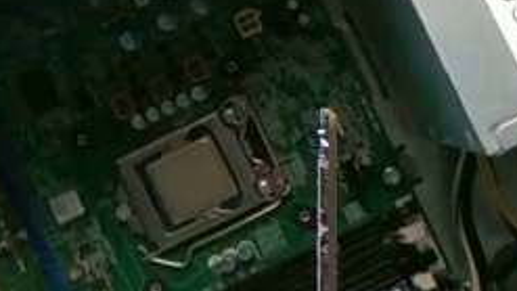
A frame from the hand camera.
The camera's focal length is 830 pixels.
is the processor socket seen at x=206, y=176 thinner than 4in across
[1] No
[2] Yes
2

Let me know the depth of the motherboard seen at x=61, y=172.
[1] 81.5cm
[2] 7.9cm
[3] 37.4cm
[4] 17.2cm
3

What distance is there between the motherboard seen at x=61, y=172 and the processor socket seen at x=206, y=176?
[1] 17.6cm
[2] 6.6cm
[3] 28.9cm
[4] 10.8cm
2

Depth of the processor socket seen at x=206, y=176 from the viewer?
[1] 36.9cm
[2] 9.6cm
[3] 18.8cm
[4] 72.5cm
1

